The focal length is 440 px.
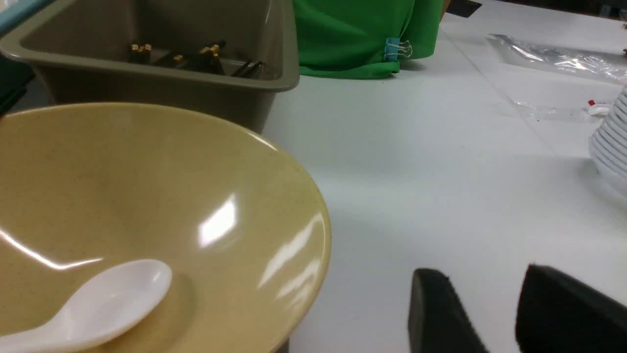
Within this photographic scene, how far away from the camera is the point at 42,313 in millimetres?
250

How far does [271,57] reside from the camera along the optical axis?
49.5cm

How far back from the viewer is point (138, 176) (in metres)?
0.296

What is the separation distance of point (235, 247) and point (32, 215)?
12.3 cm

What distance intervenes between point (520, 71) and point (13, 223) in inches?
27.82

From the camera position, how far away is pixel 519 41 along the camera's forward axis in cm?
84.1

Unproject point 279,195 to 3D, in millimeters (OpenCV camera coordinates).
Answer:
(-26, 7, 271)

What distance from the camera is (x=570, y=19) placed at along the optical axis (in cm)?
109.9

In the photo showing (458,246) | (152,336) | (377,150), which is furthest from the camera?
(377,150)

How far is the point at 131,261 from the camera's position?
29.0 cm

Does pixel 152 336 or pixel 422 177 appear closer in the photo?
pixel 152 336

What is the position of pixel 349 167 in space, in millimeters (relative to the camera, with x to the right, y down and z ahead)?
(25, -16, 424)

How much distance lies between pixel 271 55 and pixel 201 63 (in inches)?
3.38

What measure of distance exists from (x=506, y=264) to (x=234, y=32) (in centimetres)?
42.5

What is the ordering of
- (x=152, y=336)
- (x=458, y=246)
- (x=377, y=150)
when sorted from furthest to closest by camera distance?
(x=377, y=150) → (x=458, y=246) → (x=152, y=336)

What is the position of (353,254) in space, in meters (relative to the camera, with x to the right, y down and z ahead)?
(0.023, 0.052, 0.326)

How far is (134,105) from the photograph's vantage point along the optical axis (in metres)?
0.293

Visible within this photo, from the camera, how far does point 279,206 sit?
0.881 feet

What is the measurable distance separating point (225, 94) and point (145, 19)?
277mm

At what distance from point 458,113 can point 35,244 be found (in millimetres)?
468

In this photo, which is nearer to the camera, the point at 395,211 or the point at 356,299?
the point at 356,299

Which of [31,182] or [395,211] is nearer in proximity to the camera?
[31,182]

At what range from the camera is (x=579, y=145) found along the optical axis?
51.7 cm
